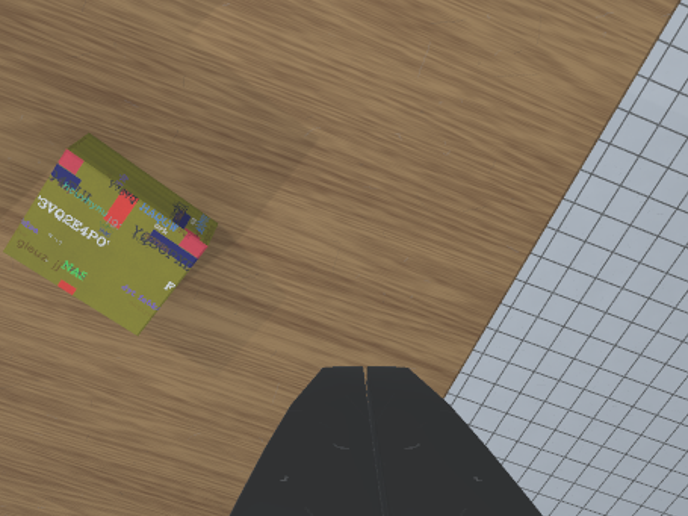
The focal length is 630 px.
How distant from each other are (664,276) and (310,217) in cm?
108.7

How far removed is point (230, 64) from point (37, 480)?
0.806ft

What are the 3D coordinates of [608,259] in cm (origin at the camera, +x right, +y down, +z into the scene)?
(47.4, 0.2, 116.2)

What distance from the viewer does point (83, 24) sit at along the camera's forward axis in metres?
0.234

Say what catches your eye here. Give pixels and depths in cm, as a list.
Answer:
- box (111, 235): 24.4 cm

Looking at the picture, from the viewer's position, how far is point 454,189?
0.864 feet

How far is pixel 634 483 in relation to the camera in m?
1.394

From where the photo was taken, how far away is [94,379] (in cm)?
30.4

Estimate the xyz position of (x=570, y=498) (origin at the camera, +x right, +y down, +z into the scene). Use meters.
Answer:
(0.496, 0.527, 1.413)

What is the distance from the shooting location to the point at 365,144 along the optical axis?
0.255 metres

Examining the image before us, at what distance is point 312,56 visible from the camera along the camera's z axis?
24.0 cm

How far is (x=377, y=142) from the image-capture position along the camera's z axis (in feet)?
0.835

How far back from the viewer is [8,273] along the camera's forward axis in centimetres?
27.9
